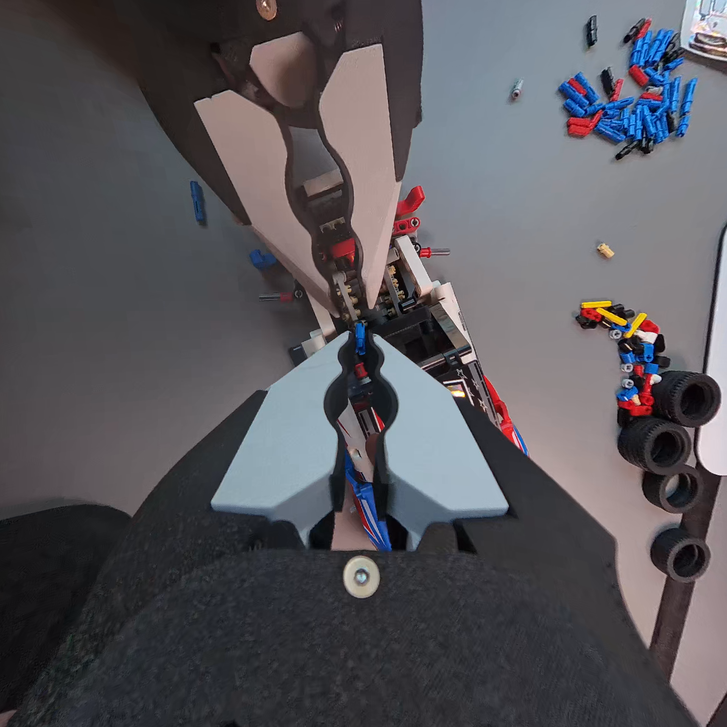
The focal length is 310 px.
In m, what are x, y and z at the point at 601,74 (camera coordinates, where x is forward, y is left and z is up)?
(0.223, -0.173, 0.211)

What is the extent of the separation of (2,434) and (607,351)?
44.8 centimetres

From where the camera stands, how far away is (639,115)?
226mm

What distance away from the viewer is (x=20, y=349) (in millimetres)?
201

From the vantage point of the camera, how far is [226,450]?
0.076m

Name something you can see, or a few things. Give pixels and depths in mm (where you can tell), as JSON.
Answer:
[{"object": "lone blue connector", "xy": [197, 200], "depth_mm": 199}, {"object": "small blue lego pin", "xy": [359, 339]}]

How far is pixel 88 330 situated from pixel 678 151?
455 mm

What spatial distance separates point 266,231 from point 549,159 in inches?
8.92

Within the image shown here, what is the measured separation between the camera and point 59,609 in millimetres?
201

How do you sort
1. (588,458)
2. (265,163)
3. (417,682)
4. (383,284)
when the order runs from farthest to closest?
1. (588,458)
2. (383,284)
3. (265,163)
4. (417,682)

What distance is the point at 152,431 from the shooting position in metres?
0.216

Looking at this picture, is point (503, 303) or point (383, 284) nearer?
point (383, 284)

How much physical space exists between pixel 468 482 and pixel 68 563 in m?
0.273

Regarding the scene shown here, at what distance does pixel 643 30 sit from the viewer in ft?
0.723

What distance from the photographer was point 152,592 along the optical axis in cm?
5.1

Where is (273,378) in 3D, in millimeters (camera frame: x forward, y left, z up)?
(222, 66, -11)

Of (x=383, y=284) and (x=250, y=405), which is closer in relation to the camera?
(x=250, y=405)

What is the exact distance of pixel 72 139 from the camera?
19.2 cm
